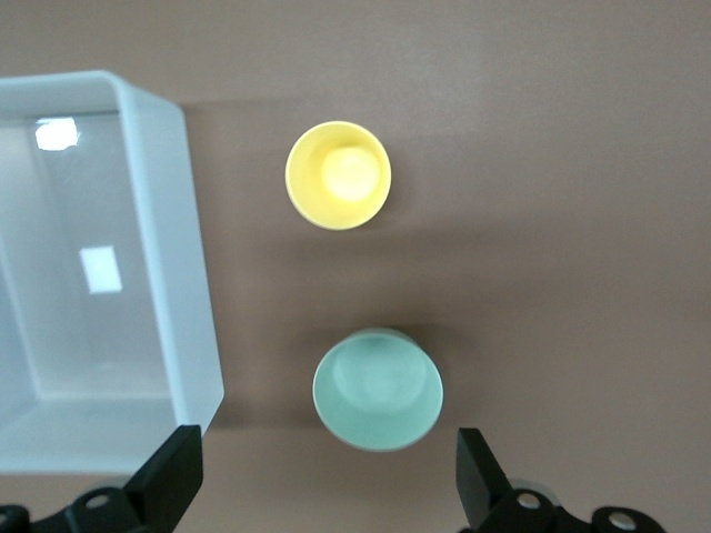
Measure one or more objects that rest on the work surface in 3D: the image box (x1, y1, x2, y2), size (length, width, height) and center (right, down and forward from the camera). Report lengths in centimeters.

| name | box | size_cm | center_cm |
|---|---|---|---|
| yellow cup | [286, 121, 391, 230] | [7.8, 7.6, 7.1] | [-1.0, -7.5, 35.6] |
| teal cup | [312, 329, 443, 451] | [11.2, 11.0, 4.1] | [2.1, 12.1, 42.0] |

